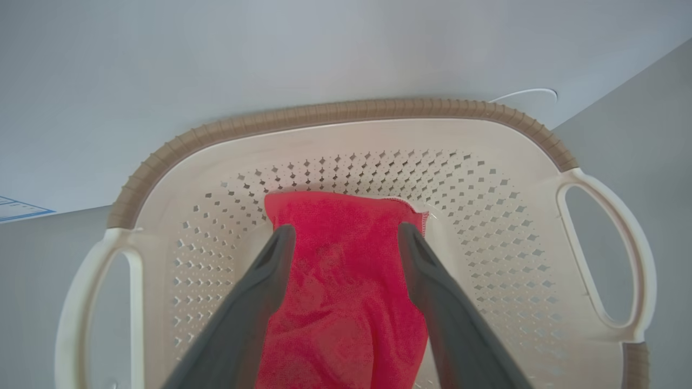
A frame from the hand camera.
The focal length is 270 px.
Would you say the point at (550,304) lies more than 100 mm from where the camera is?
yes
Compare the depth of the point at (497,295) and the point at (509,106); which is closer to the camera?
the point at (509,106)
Tell me how far it is between the point at (509,106) and the point at (228,229). In mm, please.
~261 mm
The point at (252,120) is how far from the camera? In mm, please.
~184 mm
What's the z-distance of the point at (228,229) from the camera? In mm, please.
~247 mm
I'm checking: the point at (513,118) further than 400 mm from the camera?
no
Report the depth value at the point at (520,272). In mm, please.
~227 mm
